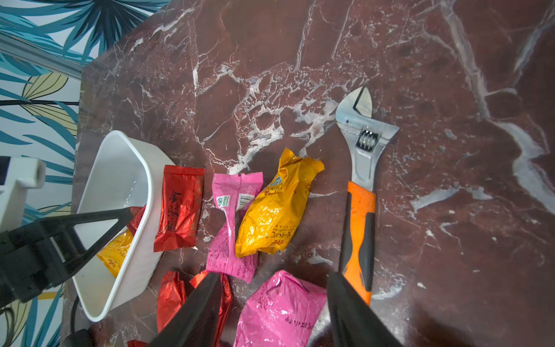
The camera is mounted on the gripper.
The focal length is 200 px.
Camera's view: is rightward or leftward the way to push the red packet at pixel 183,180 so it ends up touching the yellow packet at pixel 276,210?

Rightward.

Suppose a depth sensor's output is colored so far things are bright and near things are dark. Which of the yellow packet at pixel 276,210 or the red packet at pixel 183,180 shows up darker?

The yellow packet.

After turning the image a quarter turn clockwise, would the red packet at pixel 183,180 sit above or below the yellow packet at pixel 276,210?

Above.

